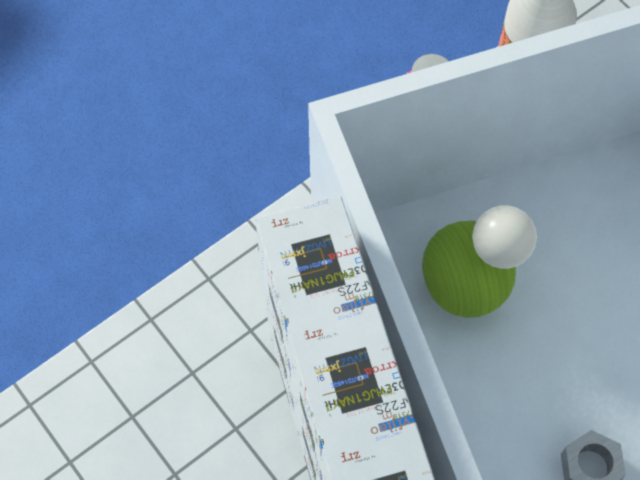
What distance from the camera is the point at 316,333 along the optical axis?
0.65 metres

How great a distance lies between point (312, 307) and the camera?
661 mm

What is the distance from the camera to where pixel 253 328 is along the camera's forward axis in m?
0.87

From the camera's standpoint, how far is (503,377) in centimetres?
85.0

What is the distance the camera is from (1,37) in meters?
2.02

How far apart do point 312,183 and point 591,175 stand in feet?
0.76

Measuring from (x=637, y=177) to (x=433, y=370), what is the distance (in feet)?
1.08

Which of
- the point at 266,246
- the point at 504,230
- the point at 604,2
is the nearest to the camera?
the point at 266,246

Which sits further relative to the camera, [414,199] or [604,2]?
[604,2]

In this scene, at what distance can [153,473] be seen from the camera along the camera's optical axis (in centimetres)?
82.6

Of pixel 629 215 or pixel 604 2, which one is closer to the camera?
pixel 629 215

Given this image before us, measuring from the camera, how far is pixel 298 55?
6.552ft

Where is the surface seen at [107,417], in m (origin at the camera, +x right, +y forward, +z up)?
(-0.154, 0.843, -0.129)

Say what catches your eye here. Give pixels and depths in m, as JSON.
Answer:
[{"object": "ball", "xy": [504, 237], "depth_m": 0.778}]

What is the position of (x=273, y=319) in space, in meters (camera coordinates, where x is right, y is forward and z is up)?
(-0.031, 0.766, -0.052)

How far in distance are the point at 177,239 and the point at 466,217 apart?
3.297 ft

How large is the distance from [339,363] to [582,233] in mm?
326

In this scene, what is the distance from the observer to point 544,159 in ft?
3.04
